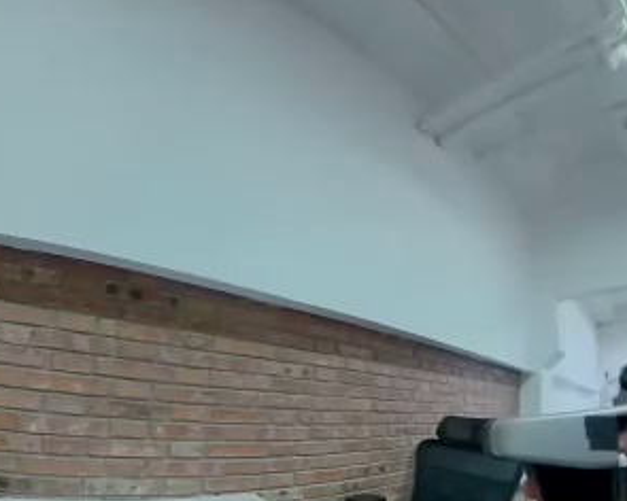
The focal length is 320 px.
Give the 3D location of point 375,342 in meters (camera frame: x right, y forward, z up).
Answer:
(0.291, 1.435, -0.413)

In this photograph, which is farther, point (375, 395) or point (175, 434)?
point (375, 395)

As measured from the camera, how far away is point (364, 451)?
1194 millimetres

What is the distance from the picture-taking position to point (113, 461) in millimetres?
631

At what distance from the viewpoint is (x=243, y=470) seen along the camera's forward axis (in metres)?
0.846

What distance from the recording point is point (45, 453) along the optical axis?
53.4cm

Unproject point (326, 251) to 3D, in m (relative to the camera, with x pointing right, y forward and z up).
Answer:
(0.047, 1.218, -0.003)

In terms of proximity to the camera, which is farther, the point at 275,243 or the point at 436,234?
the point at 436,234

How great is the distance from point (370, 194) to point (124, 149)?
1.030 meters

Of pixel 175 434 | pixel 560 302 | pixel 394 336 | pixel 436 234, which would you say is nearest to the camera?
pixel 175 434

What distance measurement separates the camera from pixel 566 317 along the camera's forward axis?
9.977 ft

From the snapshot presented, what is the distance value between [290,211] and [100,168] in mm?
616

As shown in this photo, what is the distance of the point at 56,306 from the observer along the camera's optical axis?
2.315ft

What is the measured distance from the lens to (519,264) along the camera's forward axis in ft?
9.487

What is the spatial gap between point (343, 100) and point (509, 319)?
197.4 centimetres

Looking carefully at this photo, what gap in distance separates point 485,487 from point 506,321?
151.6 cm

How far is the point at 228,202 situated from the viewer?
39.83 inches

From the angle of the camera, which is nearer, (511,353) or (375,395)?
(375,395)

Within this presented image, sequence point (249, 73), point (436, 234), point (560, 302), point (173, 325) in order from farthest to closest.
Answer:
point (560, 302) → point (436, 234) → point (249, 73) → point (173, 325)

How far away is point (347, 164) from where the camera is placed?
1.485 m

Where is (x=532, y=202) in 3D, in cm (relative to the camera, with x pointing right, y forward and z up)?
(234.4, 333.7, 64.0)

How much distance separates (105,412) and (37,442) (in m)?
0.203

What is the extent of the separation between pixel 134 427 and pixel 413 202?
1.653 m
